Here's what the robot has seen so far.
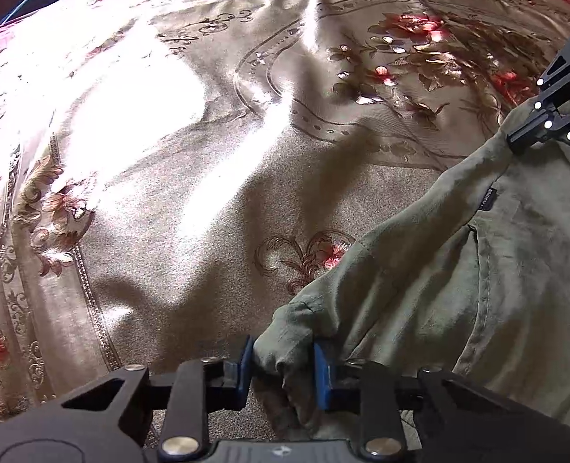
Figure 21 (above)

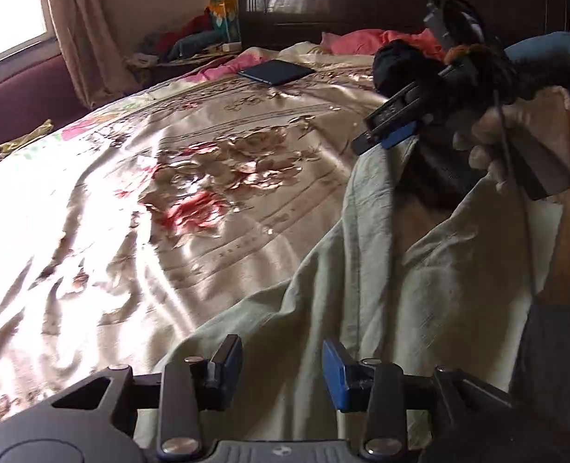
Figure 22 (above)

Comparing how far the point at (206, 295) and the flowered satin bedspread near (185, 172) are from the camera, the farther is the flowered satin bedspread near (185, 172).
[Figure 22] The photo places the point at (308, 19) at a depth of 129 centimetres.
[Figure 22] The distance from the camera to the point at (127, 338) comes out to 27 centimetres.
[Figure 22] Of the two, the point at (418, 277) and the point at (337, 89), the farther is the point at (337, 89).
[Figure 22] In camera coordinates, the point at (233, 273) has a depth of 33 centimetres.
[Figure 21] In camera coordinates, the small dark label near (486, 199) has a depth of 20 centimetres.
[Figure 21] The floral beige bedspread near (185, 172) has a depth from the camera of 22 centimetres.
